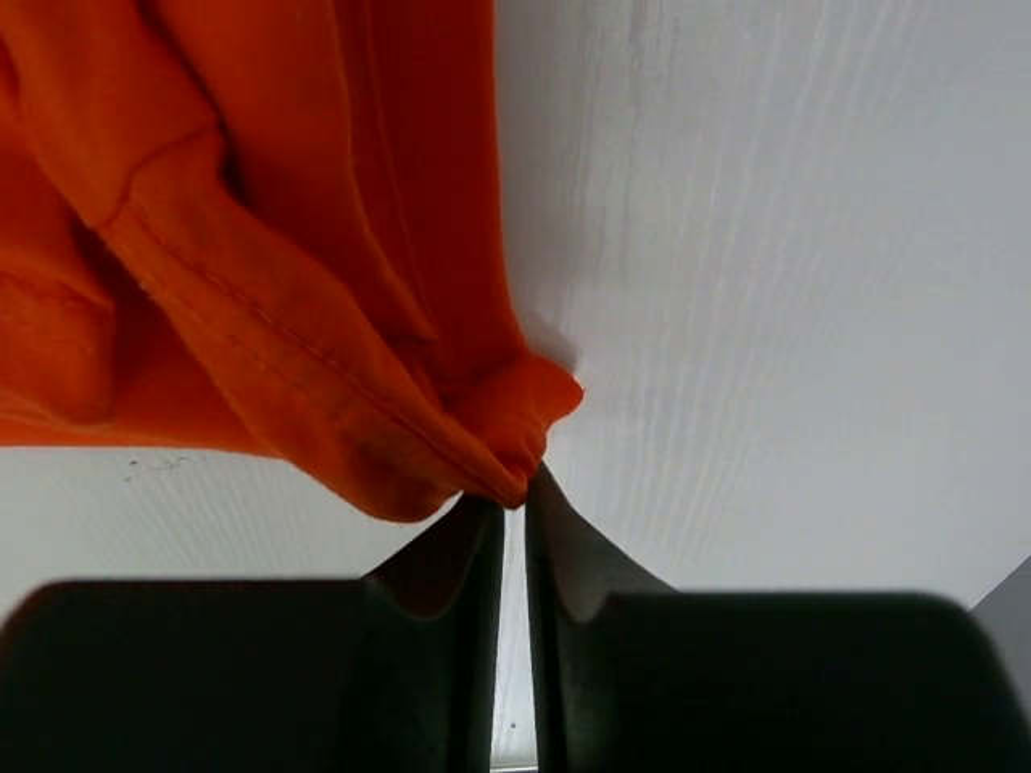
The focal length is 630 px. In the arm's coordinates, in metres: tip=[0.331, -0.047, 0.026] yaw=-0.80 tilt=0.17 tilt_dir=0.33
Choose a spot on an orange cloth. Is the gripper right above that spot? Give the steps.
Orange cloth: at (252, 264)
Going straight down, the gripper lands at: (507, 424)
Gap right in the picture ≈ -0.036 m
Gap up in the picture ≈ 0.069 m
Picture right, in the arm's axes = (cos(yaw), sin(yaw)) = (cos(-0.80), sin(-0.80)) = (0.697, -0.717)
Picture up, in the arm's axes = (-sin(yaw), cos(yaw)) = (0.717, 0.697)
Move = gap right · picture right + gap up · picture up = -0.036 · (0.697, -0.717) + 0.069 · (0.717, 0.697) = (0.024, 0.074) m
Target = tip + move = (0.331, -0.047) + (0.024, 0.074) = (0.355, 0.027) m
Distance to move = √(0.024² + 0.074²) = 0.078 m
Lined up (within 0.02 m)? 0.078 ≥ 0.02, so no
